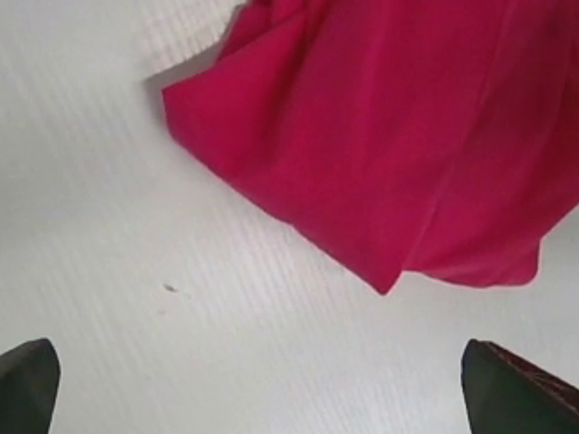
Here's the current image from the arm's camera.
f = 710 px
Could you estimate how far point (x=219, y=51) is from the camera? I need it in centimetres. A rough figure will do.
33 cm
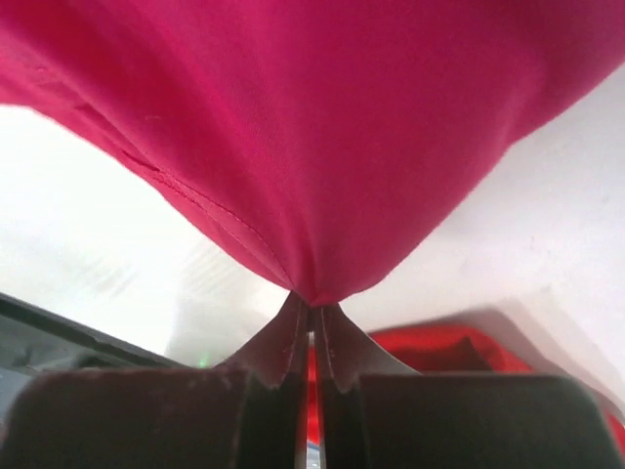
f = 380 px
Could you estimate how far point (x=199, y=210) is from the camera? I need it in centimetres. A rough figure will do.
14 cm
